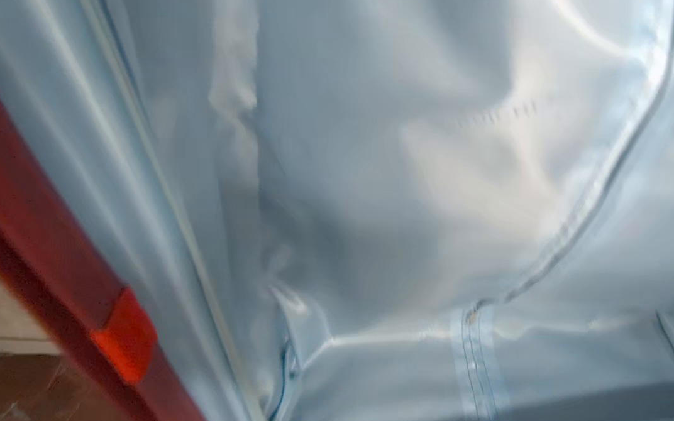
[request] Point 623,236 to point 102,341, how far (cm)?
[reply] about 23.4 cm
[request] Could you check which is nearer to the camera, point 383,85 or point 0,193?
[reply] point 0,193
[request] Give me the depth of point 623,236. Give it in cm.
[reply] about 20.4 cm
[request] depth of point 102,341
Give it in cm.
[reply] about 14.6 cm
